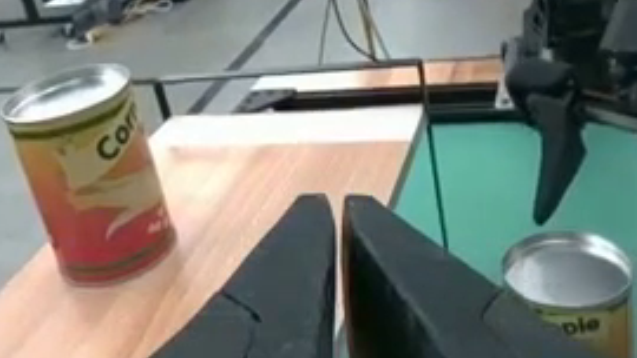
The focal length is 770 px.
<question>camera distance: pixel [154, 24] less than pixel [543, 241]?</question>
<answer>nope</answer>
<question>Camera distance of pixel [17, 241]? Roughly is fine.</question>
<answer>241 centimetres</answer>
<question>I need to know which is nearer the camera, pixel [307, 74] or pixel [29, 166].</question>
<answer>pixel [29, 166]</answer>
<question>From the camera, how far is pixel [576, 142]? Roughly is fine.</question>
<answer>49 centimetres</answer>
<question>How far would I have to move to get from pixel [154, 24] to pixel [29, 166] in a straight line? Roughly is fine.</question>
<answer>395 centimetres</answer>
